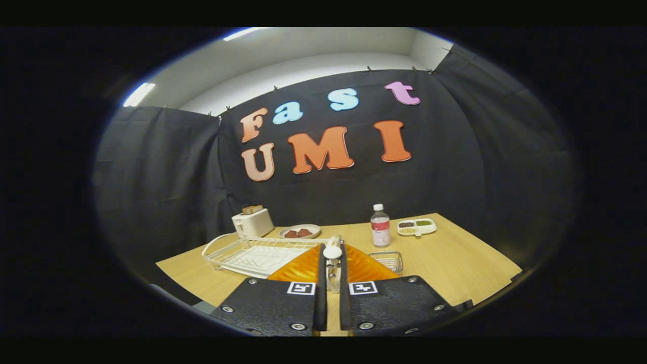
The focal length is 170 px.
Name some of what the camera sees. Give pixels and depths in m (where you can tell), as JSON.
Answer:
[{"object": "white wire dish rack", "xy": [253, 252]}, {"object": "white divided dish", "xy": [416, 226], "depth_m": 0.579}, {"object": "orange ribbed plate", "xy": [372, 266]}, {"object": "white toaster", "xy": [253, 221], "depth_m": 0.708}, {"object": "spoon", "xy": [332, 251]}, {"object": "clear bottle", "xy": [379, 226]}]

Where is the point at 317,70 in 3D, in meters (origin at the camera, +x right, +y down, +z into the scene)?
(-0.076, -0.983, 0.896)

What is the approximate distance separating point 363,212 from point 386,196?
151 mm

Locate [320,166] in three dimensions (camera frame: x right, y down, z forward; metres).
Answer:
(-0.037, -0.132, 0.856)

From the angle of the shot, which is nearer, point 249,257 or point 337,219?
point 249,257

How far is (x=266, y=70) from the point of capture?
3.285 ft

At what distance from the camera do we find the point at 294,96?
0.831m

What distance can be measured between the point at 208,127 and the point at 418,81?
57.69 inches

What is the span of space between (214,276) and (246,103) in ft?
3.879

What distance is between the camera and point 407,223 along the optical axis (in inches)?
25.04

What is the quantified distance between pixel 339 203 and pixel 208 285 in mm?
734

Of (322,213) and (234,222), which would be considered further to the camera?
(322,213)

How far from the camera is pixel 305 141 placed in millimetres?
854

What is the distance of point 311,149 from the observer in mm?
853

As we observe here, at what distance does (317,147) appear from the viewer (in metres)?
0.842

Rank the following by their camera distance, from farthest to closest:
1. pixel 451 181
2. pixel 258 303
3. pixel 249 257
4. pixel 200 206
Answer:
pixel 200 206, pixel 451 181, pixel 249 257, pixel 258 303

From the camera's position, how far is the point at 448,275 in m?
0.257

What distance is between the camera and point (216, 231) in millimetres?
992
